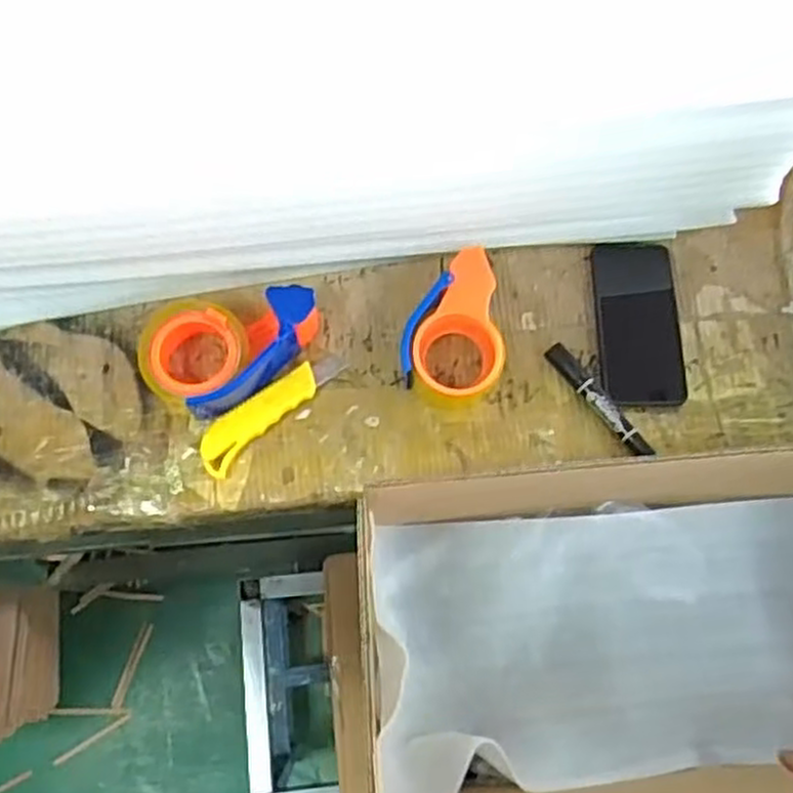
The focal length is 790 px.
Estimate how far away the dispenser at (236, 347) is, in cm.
71.4
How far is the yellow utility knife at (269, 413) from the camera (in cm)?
71.8
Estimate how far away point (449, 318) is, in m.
0.704
